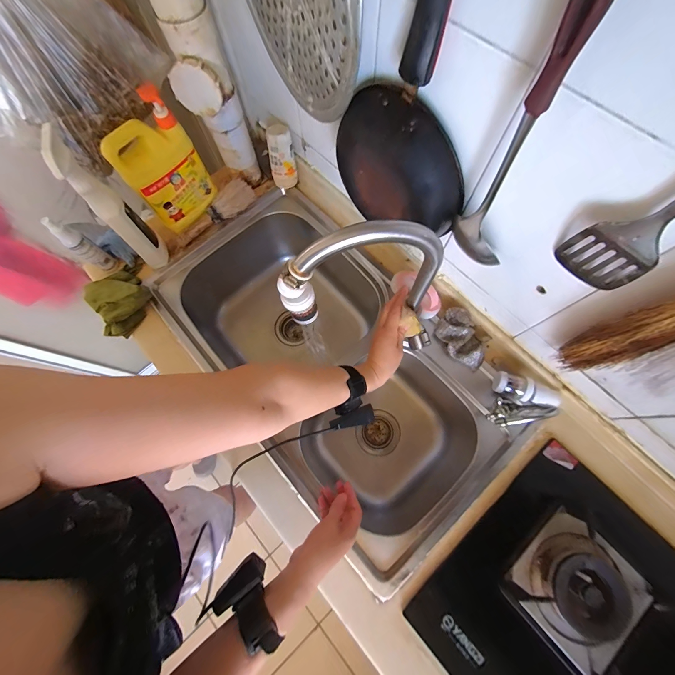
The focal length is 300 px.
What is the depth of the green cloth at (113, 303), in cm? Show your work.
Endpoints: (96, 280), (128, 338)
Real size ≈ 14.2 cm
Size in pixels = √((128 − 96)² + (338 − 280)²) = 66 px
Distance from the camera = focal length × real size / size in pixels = 300 × 14.2 / 66 = 64.5 cm
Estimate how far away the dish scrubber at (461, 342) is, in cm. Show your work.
Endpoints: (443, 313), (482, 364)
Real size ≈ 12.5 cm
Size in pixels = √((482 − 443)² + (364 − 313)²) = 64 px
Distance from the camera = focal length × real size / size in pixels = 300 × 12.5 / 64 = 58.6 cm
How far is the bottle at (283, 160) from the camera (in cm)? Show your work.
Endpoints: (275, 122), (286, 190)
Real size ≈ 15.7 cm
Size in pixels = √((286 − 275)² + (190 − 122)²) = 69 px
Distance from the camera = focal length × real size / size in pixels = 300 × 15.7 / 69 = 68.3 cm
